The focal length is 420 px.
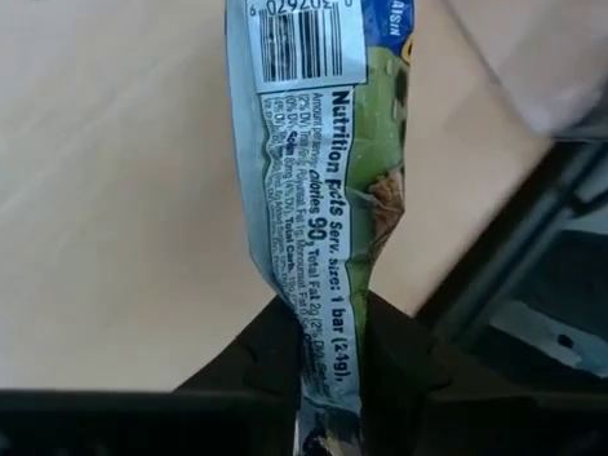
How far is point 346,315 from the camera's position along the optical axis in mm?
76

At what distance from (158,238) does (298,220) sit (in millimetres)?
79

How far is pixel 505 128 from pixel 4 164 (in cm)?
19.9

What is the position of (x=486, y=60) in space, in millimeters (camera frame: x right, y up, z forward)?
(78, 72, 187)

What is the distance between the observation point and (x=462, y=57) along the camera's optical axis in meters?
0.182

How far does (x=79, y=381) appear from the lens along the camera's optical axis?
0.131 meters

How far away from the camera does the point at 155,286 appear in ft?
0.455

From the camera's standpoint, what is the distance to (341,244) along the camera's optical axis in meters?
0.075

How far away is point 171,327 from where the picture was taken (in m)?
0.142

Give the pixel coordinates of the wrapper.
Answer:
[329,332]

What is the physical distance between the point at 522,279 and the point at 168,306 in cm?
15.7

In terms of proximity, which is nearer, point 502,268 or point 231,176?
point 231,176

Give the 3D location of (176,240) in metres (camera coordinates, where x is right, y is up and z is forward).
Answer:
(-0.044, -0.004, 0.140)

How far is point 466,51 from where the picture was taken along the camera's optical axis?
0.182 m

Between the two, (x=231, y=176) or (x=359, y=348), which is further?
(x=231, y=176)

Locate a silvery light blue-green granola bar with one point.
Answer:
(320, 187)

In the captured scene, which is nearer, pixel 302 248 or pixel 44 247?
pixel 302 248

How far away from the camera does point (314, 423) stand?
0.078 metres

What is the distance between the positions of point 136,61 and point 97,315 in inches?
3.29
